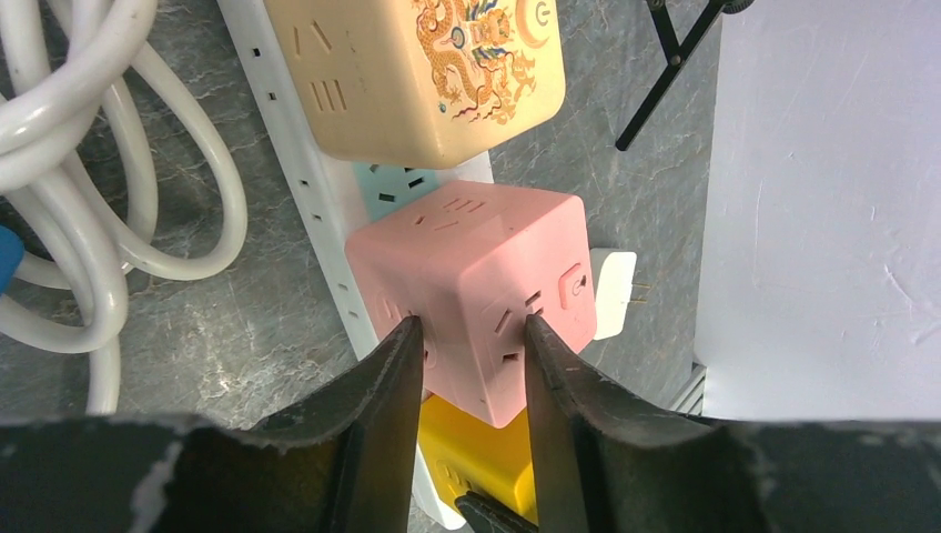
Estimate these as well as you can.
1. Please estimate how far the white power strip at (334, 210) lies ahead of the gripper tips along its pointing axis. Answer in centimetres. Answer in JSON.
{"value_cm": 4.0}
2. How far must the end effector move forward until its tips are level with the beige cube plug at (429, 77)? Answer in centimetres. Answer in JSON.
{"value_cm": 2.5}
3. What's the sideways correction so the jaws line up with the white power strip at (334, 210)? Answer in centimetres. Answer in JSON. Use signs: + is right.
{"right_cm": -4.7}
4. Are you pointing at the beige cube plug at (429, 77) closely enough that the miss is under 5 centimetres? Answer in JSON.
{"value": false}
